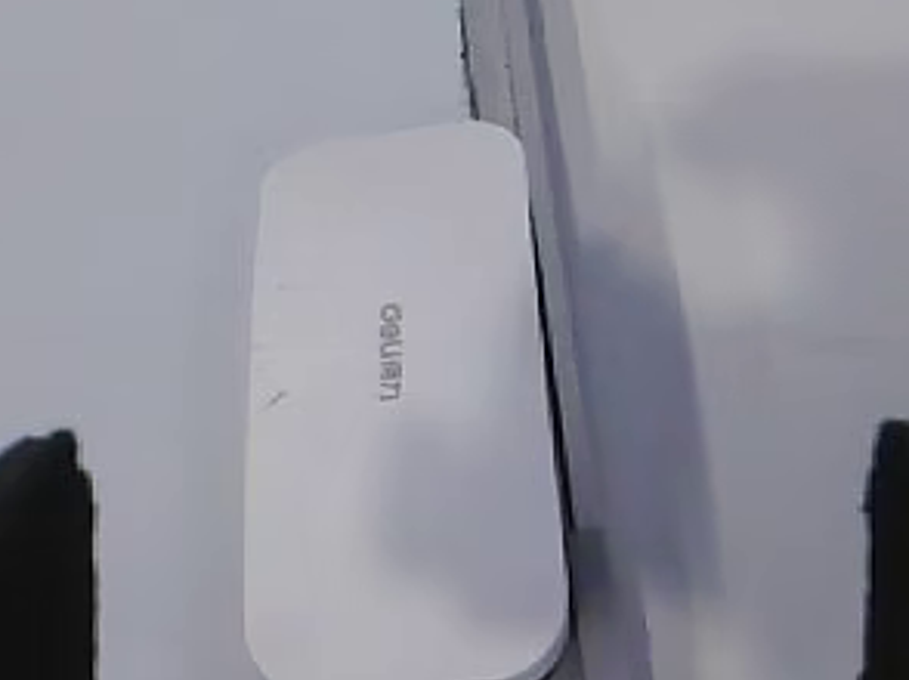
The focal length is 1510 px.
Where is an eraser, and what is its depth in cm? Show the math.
Location: (406, 409)
Edges: (248, 417), (551, 417)
Size in the image = 551 - 248 = 303 px
Real size ~ 6.1 cm
Distance from the camera = focal length * real size / size in the image = 1510 * 6.1 / 303 = 30.4 cm
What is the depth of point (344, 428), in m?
0.301
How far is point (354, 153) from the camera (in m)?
0.352
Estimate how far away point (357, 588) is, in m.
0.284
